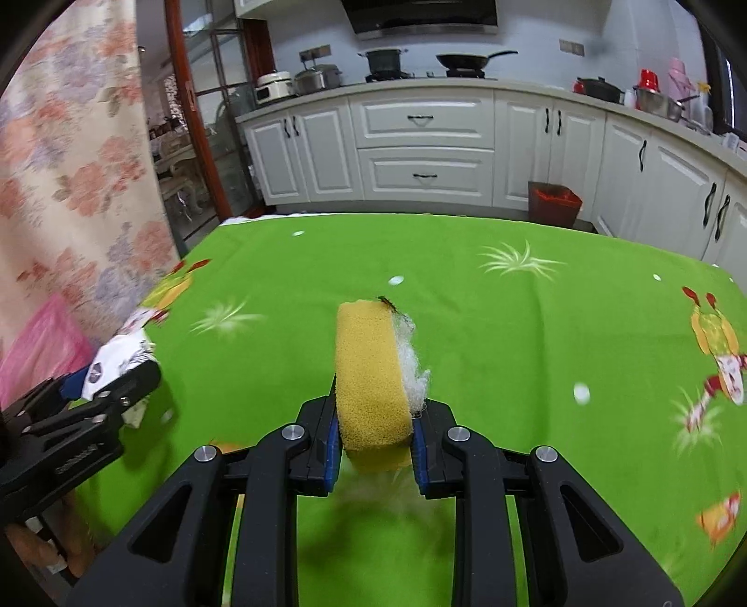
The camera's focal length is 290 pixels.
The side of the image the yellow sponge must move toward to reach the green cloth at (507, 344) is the right.
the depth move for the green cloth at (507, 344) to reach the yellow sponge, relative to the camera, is closer
